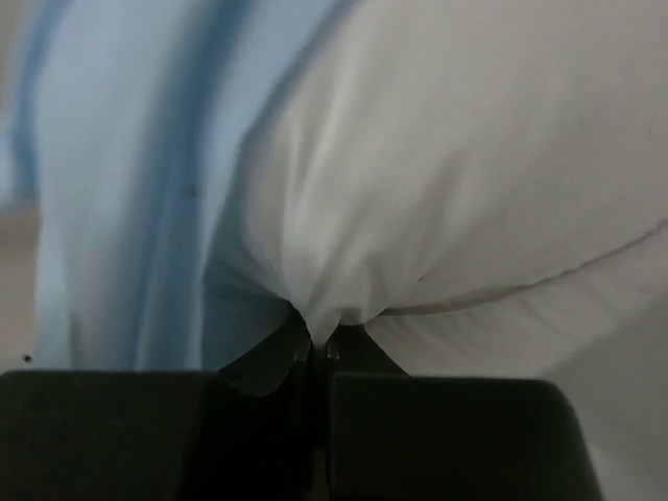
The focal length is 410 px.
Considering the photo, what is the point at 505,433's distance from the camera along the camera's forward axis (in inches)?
1.20

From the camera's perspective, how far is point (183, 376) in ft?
0.111

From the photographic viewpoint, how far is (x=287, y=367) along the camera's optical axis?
7.9 cm

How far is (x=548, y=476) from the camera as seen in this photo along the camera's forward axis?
0.094ft

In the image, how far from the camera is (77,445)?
0.030 m

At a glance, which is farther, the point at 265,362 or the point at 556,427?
the point at 265,362

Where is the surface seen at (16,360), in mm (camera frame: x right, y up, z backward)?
(-354, -123, -439)

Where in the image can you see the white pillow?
[471,157]

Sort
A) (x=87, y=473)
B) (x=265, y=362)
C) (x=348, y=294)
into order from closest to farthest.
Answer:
(x=87, y=473) → (x=265, y=362) → (x=348, y=294)

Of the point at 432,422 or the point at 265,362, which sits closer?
the point at 432,422

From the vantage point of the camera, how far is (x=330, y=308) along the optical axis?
11.8 cm

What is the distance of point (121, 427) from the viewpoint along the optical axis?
0.101 ft

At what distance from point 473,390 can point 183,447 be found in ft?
0.074

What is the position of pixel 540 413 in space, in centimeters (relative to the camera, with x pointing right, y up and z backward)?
(1.5, -1.3, -3.2)

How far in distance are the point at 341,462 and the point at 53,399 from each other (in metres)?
0.023

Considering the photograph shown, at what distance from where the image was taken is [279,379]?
7.0 cm

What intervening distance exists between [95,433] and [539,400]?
3.4cm
